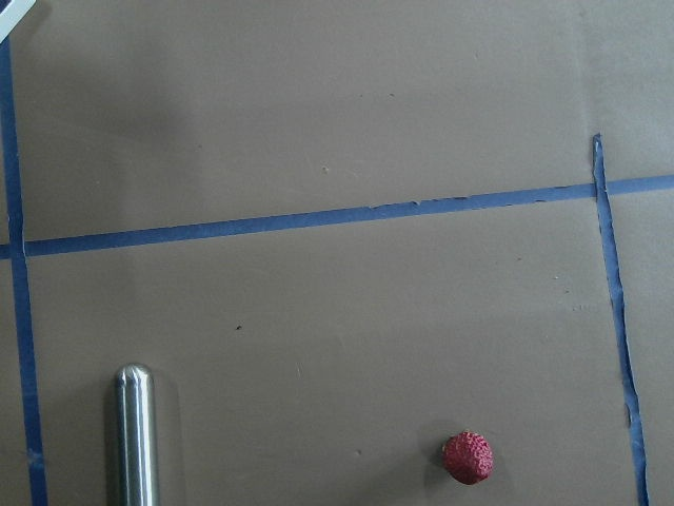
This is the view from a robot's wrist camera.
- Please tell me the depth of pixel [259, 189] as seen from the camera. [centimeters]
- 33 centimeters
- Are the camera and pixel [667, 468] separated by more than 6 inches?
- Yes
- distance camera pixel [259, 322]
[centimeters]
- 33 centimeters
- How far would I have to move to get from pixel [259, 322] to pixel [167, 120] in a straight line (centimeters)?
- 15 centimeters
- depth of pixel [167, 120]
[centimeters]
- 33 centimeters
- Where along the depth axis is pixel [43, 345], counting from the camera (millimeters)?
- 314 millimeters
